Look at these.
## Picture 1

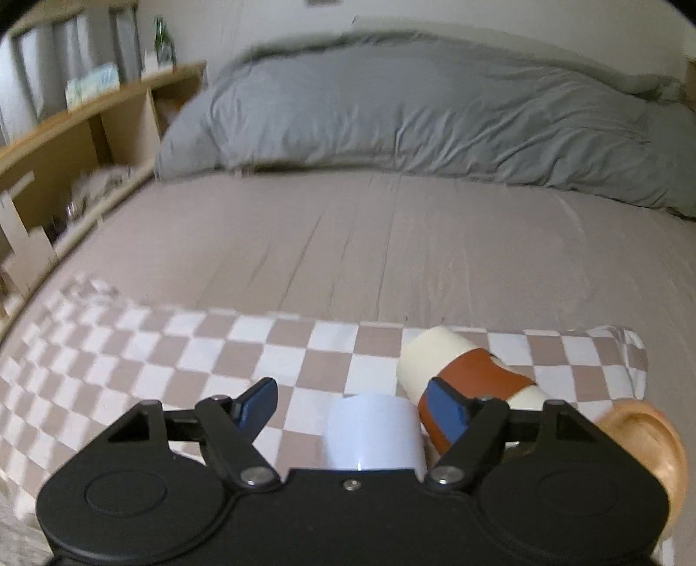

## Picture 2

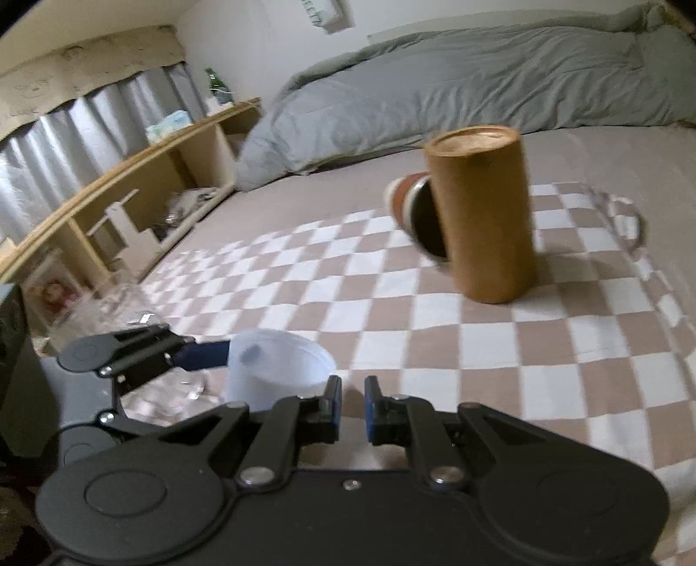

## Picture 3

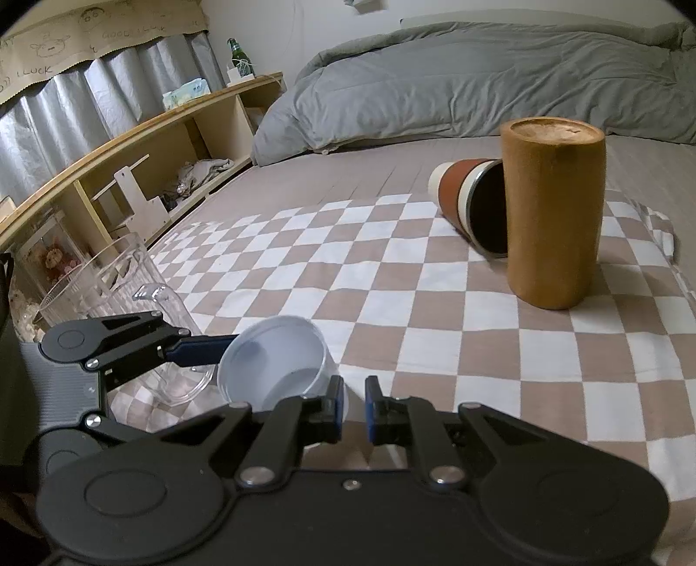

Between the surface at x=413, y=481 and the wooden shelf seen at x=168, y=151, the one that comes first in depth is the surface at x=413, y=481.
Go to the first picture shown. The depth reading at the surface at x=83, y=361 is 26.5 centimetres.
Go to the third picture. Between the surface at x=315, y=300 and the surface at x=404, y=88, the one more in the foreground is the surface at x=315, y=300.
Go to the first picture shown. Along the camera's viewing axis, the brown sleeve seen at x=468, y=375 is 17.4 centimetres out.
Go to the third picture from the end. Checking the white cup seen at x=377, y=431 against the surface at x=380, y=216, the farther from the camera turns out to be the surface at x=380, y=216.
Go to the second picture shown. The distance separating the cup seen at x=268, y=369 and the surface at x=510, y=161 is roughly 18.9 centimetres.
